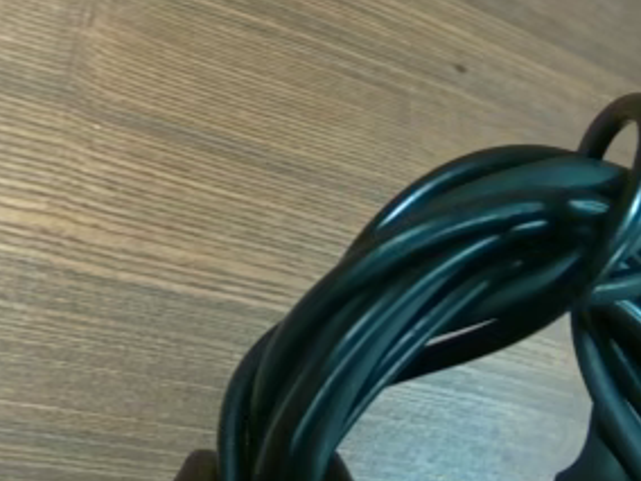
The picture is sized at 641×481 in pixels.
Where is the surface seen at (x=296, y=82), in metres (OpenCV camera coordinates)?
(-0.010, -0.062, 0.286)

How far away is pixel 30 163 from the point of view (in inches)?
9.28

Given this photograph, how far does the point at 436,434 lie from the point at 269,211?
0.11 metres

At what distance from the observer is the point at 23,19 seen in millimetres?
239

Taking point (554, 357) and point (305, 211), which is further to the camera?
point (554, 357)

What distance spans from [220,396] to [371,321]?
185 mm

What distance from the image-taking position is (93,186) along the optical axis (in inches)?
9.65

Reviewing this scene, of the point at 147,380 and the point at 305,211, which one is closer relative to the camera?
the point at 147,380

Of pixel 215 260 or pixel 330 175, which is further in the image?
pixel 330 175

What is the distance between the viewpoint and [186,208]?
260 mm

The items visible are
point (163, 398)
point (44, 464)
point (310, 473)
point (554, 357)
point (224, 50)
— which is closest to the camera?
point (310, 473)

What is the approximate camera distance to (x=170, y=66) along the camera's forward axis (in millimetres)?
262

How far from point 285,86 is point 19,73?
3.89 inches

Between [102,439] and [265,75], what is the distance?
0.14 meters

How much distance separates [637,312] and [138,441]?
184mm

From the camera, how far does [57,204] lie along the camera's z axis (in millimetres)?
239

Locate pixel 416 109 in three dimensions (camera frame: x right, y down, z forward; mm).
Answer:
(40, -55, 312)

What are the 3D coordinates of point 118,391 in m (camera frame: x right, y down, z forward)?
(-0.068, 0.051, 0.242)

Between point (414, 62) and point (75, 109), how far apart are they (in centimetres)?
14.5

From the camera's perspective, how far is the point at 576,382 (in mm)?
339

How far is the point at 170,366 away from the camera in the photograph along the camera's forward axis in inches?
9.90

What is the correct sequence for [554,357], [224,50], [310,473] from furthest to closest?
[554,357], [224,50], [310,473]

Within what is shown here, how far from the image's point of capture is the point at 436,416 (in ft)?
0.99
